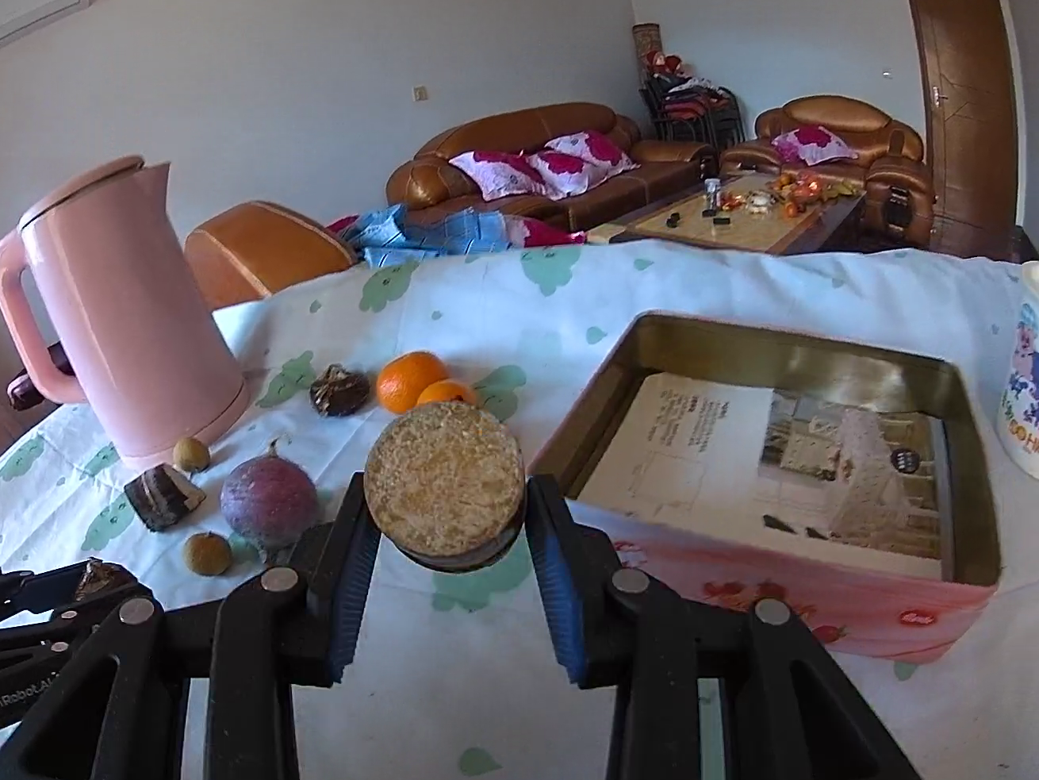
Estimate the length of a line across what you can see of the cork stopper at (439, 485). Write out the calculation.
Physical span ≈ 3.4 cm
Edge pixels: (365, 485), (523, 485)
Span in the image = 523 - 365 = 158 px
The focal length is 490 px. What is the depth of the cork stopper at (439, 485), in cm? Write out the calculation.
Depth = focal length * physical span / span in the image = 490 * 3.4 / 158 = 10.5 cm
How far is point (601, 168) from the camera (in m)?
2.599
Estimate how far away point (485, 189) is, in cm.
227.4
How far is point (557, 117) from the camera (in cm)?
291.7
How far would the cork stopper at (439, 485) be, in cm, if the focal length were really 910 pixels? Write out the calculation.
Depth = focal length * physical span / span in the image = 910 * 3.4 / 158 = 19.6 cm
